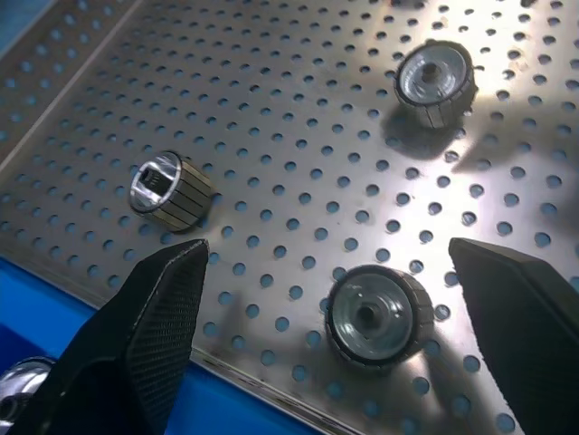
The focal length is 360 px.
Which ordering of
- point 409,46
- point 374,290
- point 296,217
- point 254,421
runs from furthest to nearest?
point 409,46 > point 296,217 > point 374,290 > point 254,421

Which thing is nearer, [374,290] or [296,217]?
[374,290]

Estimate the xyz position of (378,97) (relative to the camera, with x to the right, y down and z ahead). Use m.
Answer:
(0.050, -0.070, 0.202)

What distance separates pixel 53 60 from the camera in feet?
0.845

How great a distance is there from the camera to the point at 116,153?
22.9 cm

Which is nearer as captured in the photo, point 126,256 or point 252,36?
point 126,256

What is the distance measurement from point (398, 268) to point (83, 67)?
0.906 ft

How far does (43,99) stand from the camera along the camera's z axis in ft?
0.845

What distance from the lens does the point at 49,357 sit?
0.475ft

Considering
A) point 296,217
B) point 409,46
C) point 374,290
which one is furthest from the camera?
point 409,46

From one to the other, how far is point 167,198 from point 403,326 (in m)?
0.116

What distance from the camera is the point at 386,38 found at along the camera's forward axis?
0.218 meters

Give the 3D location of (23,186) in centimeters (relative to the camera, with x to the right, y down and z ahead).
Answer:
(-17.9, -2.2, 23.5)

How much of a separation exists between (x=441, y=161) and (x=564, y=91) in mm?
73

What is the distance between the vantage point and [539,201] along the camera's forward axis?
0.520 ft

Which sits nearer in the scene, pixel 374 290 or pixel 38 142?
pixel 374 290

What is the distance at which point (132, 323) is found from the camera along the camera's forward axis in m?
0.063

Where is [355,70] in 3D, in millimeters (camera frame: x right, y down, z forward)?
(39, -90, 213)

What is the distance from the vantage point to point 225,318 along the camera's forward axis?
6.63 inches

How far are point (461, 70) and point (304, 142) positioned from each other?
85 mm

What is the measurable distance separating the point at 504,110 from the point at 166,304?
18.7 centimetres

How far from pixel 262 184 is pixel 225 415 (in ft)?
0.386

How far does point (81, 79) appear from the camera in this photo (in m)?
0.269
